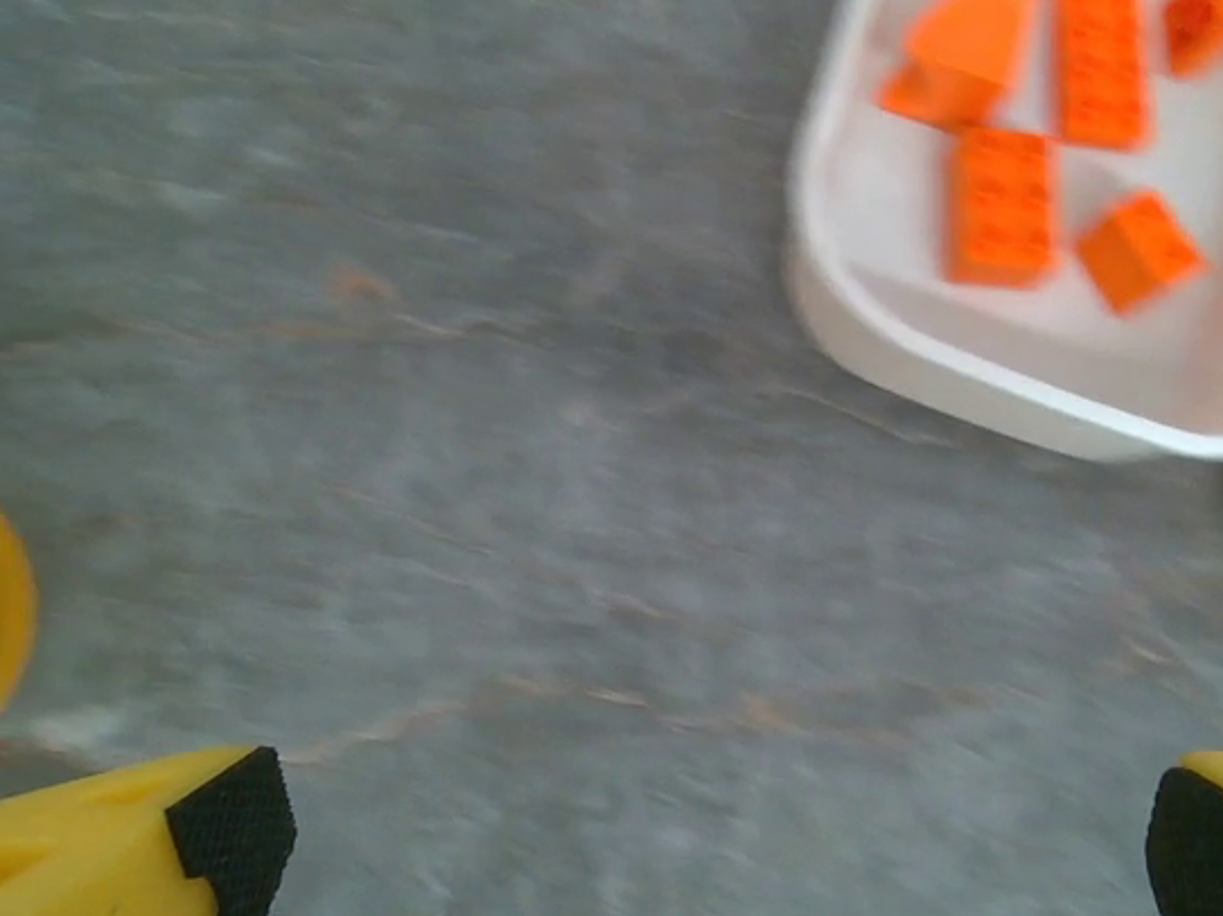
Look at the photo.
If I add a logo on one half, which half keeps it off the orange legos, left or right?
left
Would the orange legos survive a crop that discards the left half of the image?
yes
